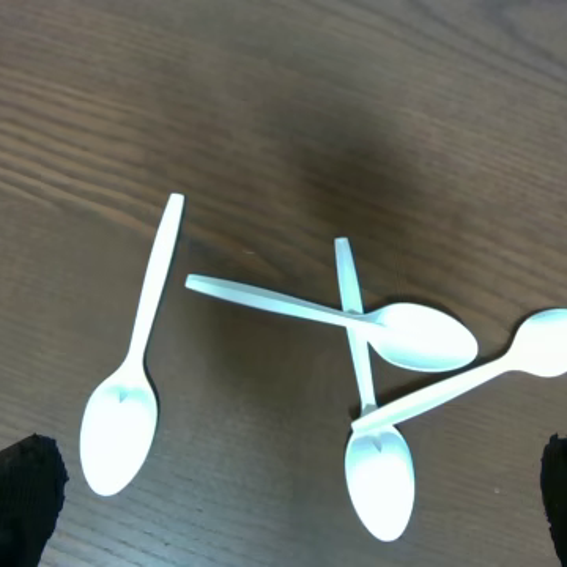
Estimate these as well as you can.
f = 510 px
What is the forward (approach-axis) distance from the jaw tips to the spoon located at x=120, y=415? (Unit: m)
0.137
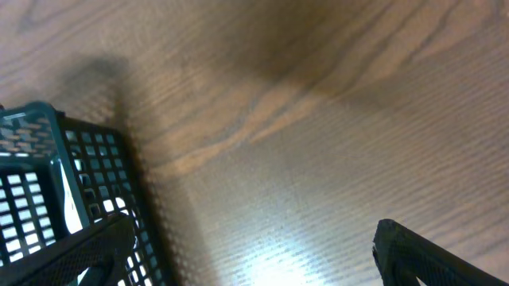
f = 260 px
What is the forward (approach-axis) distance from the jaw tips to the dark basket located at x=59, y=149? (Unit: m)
0.091
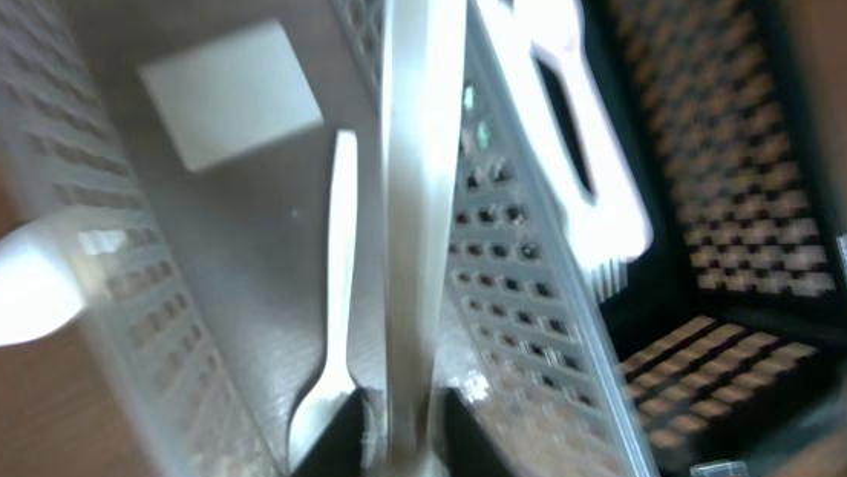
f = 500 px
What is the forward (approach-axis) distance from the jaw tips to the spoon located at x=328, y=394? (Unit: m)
0.089
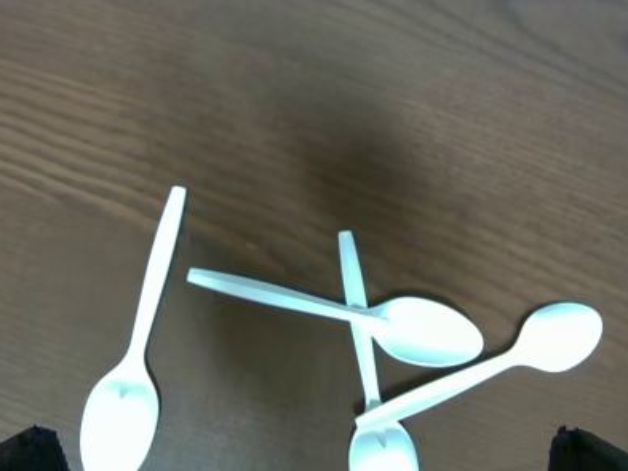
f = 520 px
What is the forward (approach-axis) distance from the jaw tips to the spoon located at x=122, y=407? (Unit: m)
0.137
